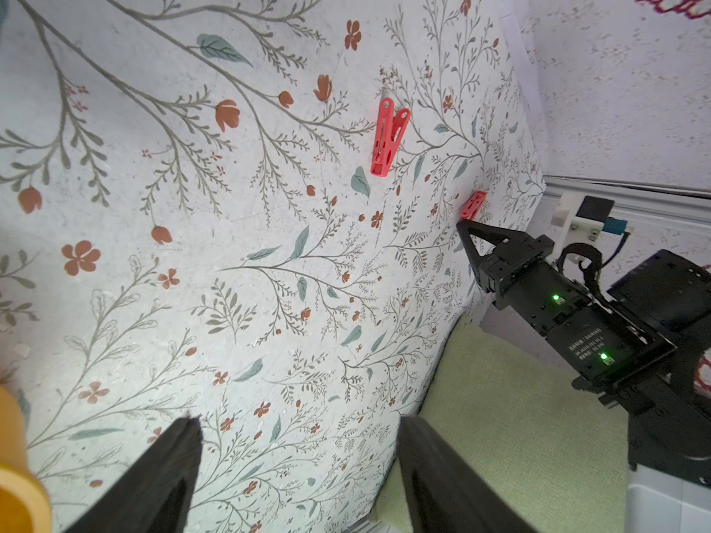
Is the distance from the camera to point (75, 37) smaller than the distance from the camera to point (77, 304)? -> Yep
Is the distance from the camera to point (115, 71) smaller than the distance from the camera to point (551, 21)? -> Yep
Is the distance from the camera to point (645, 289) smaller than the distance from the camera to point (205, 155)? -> Nope
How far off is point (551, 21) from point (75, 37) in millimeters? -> 459
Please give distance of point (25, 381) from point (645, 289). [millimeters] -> 451
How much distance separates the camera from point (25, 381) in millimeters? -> 127
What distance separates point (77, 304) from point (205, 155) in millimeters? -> 102
